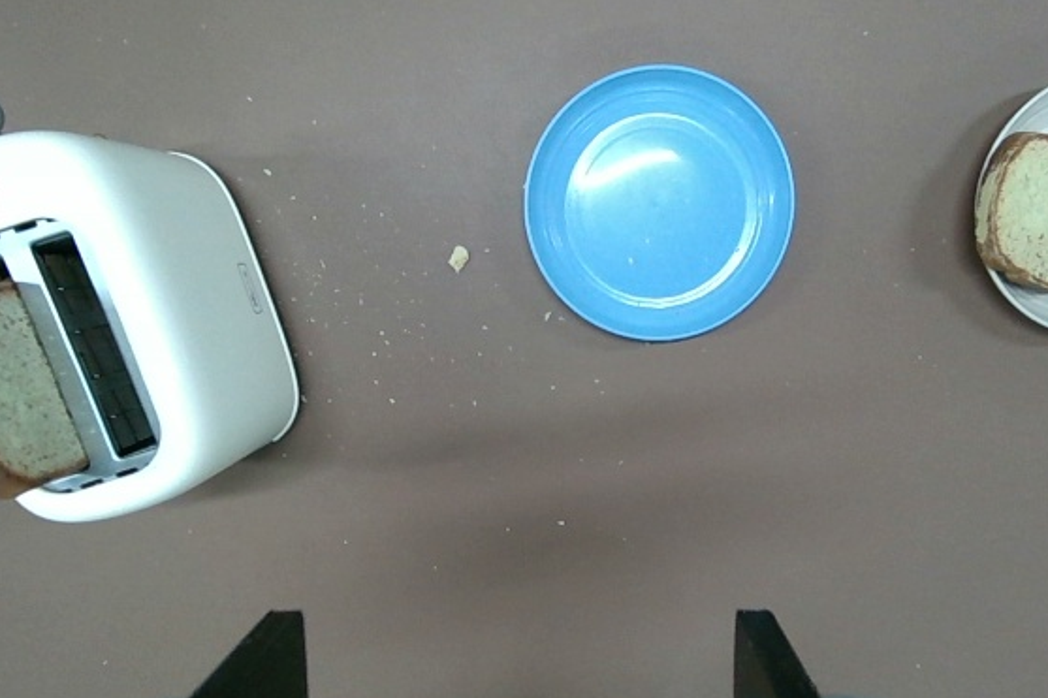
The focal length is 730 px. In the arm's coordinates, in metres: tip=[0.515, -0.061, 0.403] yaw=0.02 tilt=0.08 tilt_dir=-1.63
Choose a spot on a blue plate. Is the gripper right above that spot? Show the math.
Blue plate: at (661, 202)
Going straight down, the gripper lands at: (558, 344)
Error right in the picture ≈ 0.080 m
Error up in the picture ≈ 0.107 m
Picture right, in the arm's axes = (cos(yaw), sin(yaw)) = (cos(0.02), sin(0.02)) = (1.000, 0.020)
Picture up, in the arm's axes = (-sin(yaw), cos(yaw)) = (-0.020, 1.000)
Move = error right * picture right + error up * picture up = 0.080 * (1.000, 0.020) + 0.107 * (-0.020, 1.000) = (0.078, 0.109) m
Goal = tip + move = (0.515, -0.061) + (0.078, 0.109) = (0.593, 0.048) m
Length of the move = sqrt(0.078^2 + 0.109^2) = 0.134 m
Lined up (within 0.02 m)? 0.134 >= 0.02, so no
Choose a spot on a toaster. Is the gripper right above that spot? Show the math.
Toaster: at (121, 239)
Going straight down, the gripper lands at: (558, 344)
Error right in the picture ≈ -0.237 m
Error up in the picture ≈ 0.089 m
Picture right, in the arm's axes = (cos(yaw), sin(yaw)) = (cos(0.02), sin(0.02)) = (1.000, 0.020)
Picture up, in the arm's axes = (-sin(yaw), cos(yaw)) = (-0.020, 1.000)
Move = error right * picture right + error up * picture up = -0.237 * (1.000, 0.020) + 0.089 * (-0.020, 1.000) = (-0.239, 0.084) m
Goal = tip + move = (0.515, -0.061) + (-0.239, 0.084) = (0.276, 0.023) m
Length of the move = sqrt((-0.239)^2 + 0.084^2) = 0.253 m
Lined up (within 0.02 m)? 0.253 >= 0.02, so no
